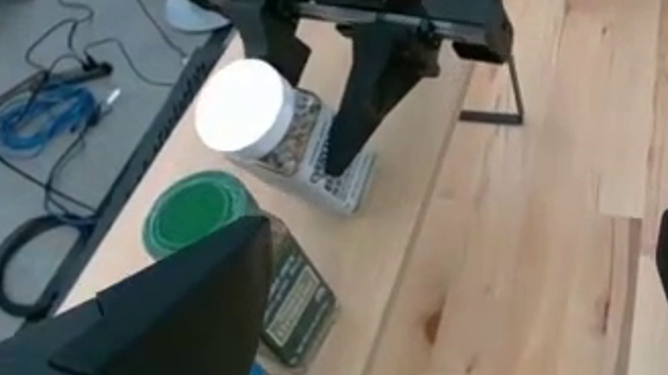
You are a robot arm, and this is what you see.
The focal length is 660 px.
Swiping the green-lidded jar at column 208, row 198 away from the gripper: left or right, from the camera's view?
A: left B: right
A
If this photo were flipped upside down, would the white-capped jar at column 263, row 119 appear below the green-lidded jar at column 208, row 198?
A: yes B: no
A
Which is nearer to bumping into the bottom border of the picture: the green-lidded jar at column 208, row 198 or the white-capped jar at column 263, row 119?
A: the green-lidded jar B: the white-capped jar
A
